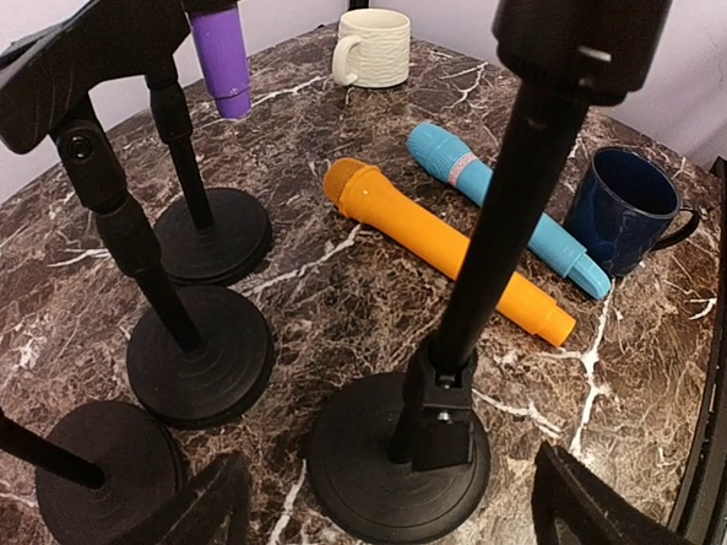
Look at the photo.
**Question:** Would a rightward sideways sweep of the gripper, in the camera's view, be the direction that could clip the blue microphone at <437, 149>?
**Answer:** yes

**Question:** Coming at the blue microphone at <437, 149> from the side nearest the gripper: is that from the left or right in the image?
**Answer:** left

